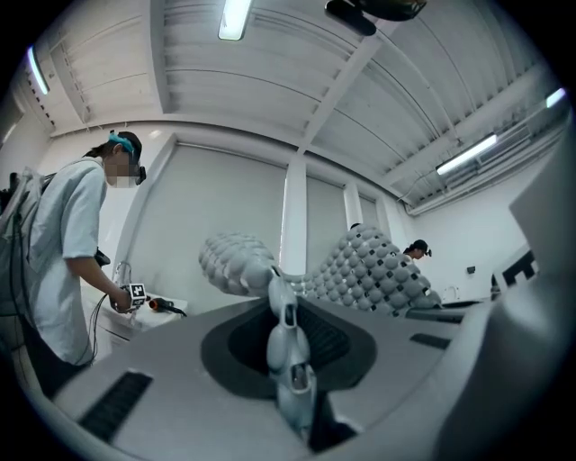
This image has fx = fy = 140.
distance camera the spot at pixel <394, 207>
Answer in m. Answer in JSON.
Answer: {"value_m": 2.36}
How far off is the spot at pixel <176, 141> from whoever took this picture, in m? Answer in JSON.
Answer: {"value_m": 1.25}
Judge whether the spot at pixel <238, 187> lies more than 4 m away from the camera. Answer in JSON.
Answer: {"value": false}
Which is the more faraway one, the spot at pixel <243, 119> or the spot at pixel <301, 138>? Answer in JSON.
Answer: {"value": "spot at pixel <301, 138>"}
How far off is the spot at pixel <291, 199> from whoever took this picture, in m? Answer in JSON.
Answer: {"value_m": 1.48}
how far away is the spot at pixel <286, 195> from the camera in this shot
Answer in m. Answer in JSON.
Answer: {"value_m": 1.59}
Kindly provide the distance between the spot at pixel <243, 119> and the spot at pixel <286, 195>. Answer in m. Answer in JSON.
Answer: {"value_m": 1.09}
